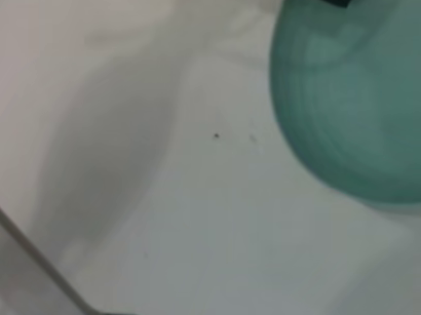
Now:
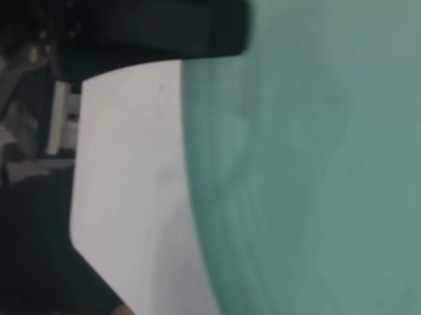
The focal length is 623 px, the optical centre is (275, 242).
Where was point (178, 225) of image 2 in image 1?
[91, 112]
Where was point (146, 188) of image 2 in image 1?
[55, 66]
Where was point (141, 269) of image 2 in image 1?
[21, 151]
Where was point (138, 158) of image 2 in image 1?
[52, 33]
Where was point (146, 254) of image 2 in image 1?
[34, 137]
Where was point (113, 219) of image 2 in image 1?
out of view
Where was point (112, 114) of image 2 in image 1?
out of view
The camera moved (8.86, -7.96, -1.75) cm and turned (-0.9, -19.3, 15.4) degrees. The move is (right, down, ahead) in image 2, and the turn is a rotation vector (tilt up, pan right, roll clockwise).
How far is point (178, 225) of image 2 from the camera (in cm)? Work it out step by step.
Same point in image 1: (91, 112)
Lens distortion: small
Without the rotation = (91, 112) rotated by (0.9, 19.3, -15.4) degrees = (276, 132)
Disparity in x = 276 − 178 = 98 px
Pixels from centre = 276 − 275 = 1 px
Depth = (focal length × move right − pixels from centre × move ahead) / disparity = (623 × 8.86 − 1 × (-1.75)) / 98 = (5519.78 − (-1.75)) / 98 = 5521.53 / 98 = 56.3 cm
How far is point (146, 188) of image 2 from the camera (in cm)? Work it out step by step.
Same point in image 1: (55, 66)
Lens distortion: small
Without the rotation = (55, 66) rotated by (0.9, 19.3, -15.4) degrees = (234, 101)
Disparity in x = 234 − 146 = 88 px
Pixels from centre = 234 − 275 = -41 px
Depth = (focal length × move right − pixels from centre × move ahead) / disparity = (623 × 8.86 − (-41) × (-1.75)) / 88 = (5519.78 − 71.75) / 88 = 5448.03 / 88 = 61.9 cm
